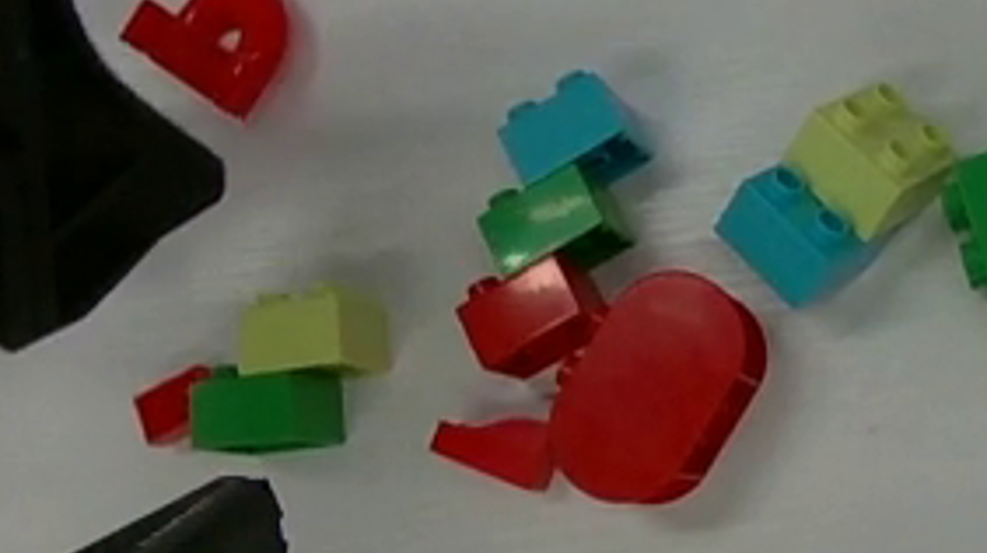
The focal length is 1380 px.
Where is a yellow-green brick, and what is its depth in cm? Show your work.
Location: (873, 155)
Opposite edges: (817, 108), (924, 204)
Apparent size = sqrt((924 - 817)^2 + (204 - 108)^2) = 144 px
Physical size ≈ 3.6 cm
Distance from the camera = focal length * physical size / apparent size = 1380 * 3.6 / 144 = 34.5 cm
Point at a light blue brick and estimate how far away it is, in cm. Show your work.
Location: (586, 127)
Opposite edges: (520, 172), (625, 108)
Apparent size = sqrt((625 - 520)^2 + (172 - 108)^2) = 123 px
Physical size ≈ 3.3 cm
Distance from the camera = focal length * physical size / apparent size = 1380 * 3.3 / 123 = 37.0 cm
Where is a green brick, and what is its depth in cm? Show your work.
Location: (561, 215)
Opposite edges: (492, 251), (615, 201)
Apparent size = sqrt((615 - 492)^2 + (251 - 201)^2) = 133 px
Physical size ≈ 3.5 cm
Distance from the camera = focal length * physical size / apparent size = 1380 * 3.5 / 133 = 36.3 cm
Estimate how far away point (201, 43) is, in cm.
41.4
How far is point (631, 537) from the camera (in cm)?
37.9
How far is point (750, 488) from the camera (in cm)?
37.3
